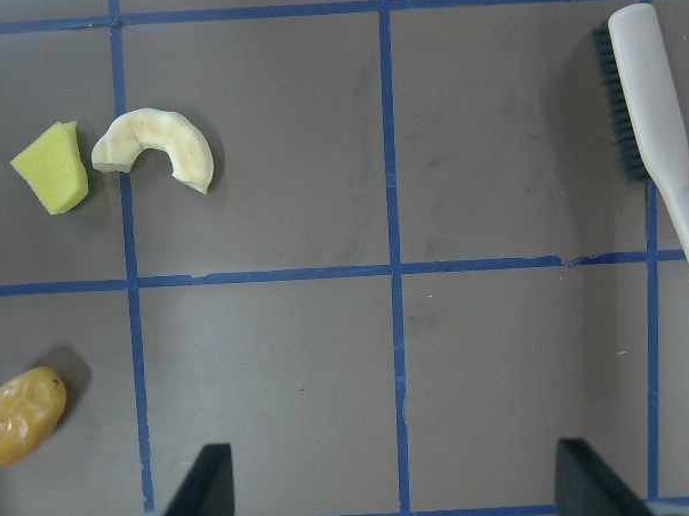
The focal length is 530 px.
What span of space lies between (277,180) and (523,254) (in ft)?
0.78

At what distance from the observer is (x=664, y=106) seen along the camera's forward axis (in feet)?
1.40

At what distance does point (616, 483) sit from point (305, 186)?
15.78 inches

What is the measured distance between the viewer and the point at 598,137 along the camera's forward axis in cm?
47.8

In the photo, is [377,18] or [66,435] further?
[66,435]

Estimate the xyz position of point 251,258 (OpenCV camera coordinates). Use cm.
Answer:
(-8.6, 0.1, 49.4)

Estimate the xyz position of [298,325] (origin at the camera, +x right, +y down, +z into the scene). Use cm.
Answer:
(-4.3, 6.4, 49.7)

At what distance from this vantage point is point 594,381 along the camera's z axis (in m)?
0.49

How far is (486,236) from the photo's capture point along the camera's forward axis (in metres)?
0.49

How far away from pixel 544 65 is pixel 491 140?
82 mm

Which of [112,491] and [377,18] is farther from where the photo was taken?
[112,491]

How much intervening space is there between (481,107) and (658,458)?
374 mm

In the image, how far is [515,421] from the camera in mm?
498

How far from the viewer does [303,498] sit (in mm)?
508

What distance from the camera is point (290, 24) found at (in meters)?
0.48

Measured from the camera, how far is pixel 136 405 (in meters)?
0.51

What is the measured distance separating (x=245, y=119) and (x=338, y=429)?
11.96 inches

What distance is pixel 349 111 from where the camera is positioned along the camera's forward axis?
1.584ft

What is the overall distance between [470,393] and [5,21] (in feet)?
1.81

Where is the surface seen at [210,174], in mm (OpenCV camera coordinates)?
(-120, -75, 476)
